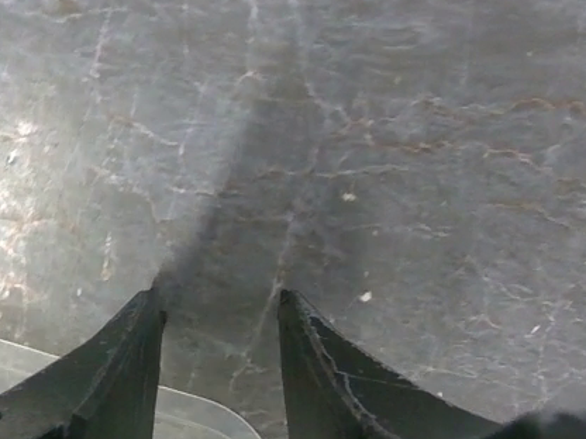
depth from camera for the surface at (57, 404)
about 3.0 inches

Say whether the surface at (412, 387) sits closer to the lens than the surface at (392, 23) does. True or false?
true

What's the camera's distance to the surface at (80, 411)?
about 2.9 inches

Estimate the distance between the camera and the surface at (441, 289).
about 6.2 inches

